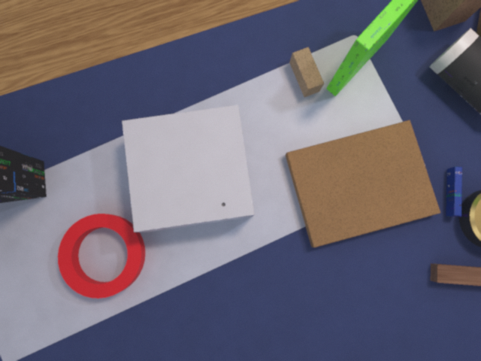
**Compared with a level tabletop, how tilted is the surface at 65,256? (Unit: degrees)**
0

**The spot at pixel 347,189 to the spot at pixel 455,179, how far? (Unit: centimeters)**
15.1

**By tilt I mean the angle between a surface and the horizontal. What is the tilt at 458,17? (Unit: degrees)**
90

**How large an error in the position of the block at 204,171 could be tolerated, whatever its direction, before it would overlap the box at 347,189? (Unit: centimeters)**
6.0

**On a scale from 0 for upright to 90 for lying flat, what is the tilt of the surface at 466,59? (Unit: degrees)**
60

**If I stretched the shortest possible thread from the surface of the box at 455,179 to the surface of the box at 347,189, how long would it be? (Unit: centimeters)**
1.7

